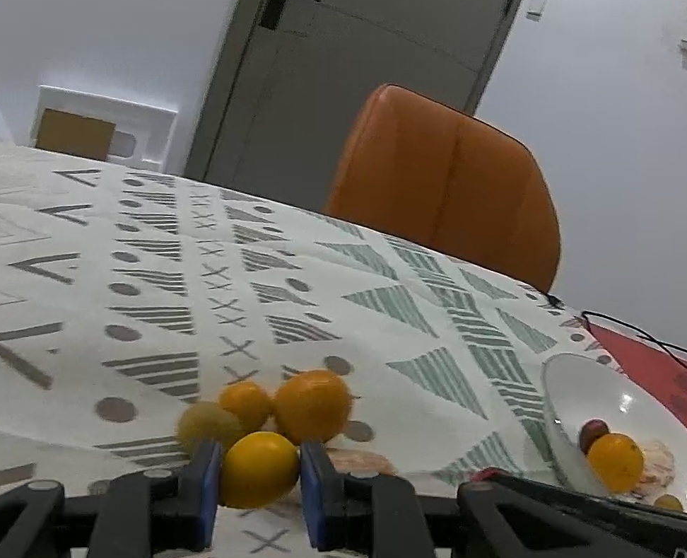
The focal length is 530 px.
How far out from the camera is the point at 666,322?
95.9 centimetres

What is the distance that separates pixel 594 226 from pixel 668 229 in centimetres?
23.2

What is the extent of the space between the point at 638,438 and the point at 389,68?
1.509m

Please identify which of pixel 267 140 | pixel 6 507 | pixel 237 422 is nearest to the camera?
pixel 6 507

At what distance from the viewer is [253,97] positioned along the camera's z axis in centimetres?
158.0

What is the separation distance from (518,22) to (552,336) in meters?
1.504

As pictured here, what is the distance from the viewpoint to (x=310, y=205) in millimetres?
1798

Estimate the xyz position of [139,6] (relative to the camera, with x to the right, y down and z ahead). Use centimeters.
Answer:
(-57.6, -83.8, 134.8)

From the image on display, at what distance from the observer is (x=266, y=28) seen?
4.869 ft

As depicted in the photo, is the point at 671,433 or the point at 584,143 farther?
the point at 584,143

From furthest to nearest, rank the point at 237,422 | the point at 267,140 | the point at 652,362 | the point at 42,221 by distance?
the point at 267,140
the point at 652,362
the point at 42,221
the point at 237,422

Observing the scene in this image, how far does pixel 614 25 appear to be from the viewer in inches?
46.95

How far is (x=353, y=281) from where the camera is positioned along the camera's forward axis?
0.424m

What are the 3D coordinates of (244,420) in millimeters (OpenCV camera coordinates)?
(-43, 62, 224)

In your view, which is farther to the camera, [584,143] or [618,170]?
[584,143]

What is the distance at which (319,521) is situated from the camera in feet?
0.312

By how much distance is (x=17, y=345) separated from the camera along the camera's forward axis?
8.22 inches

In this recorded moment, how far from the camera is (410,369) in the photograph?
33.9 centimetres

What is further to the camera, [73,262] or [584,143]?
[584,143]

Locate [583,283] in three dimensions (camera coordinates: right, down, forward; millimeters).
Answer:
(597, 2, 1208)

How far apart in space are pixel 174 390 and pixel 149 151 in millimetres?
1489

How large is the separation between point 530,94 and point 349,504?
1659 mm

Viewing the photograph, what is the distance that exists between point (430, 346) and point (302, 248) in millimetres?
134
